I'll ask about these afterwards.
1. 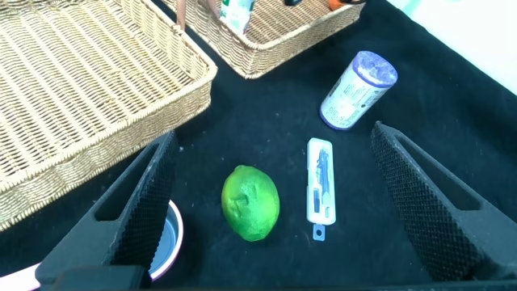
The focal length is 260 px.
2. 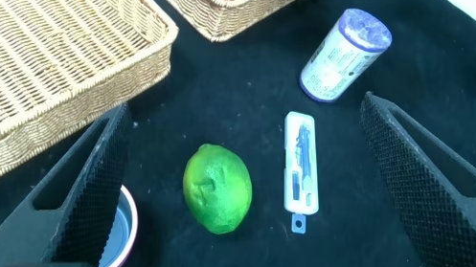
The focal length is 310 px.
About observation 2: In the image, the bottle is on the right.
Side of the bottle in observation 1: right.
